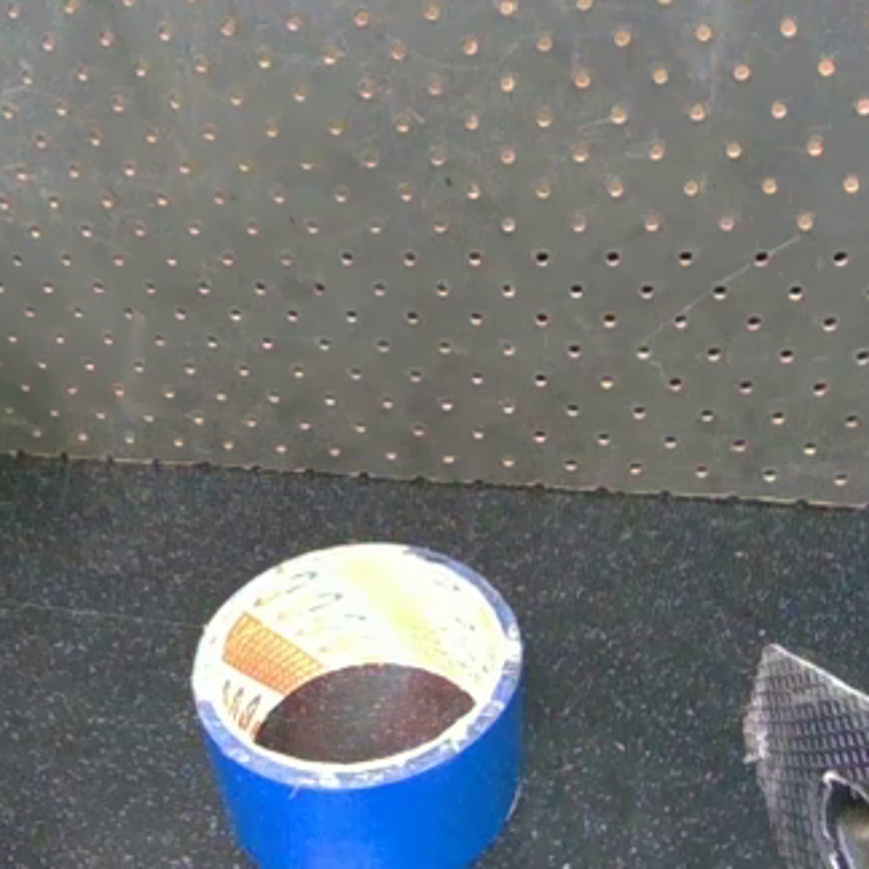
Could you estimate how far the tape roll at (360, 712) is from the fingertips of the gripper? Estimated at 21.8cm.
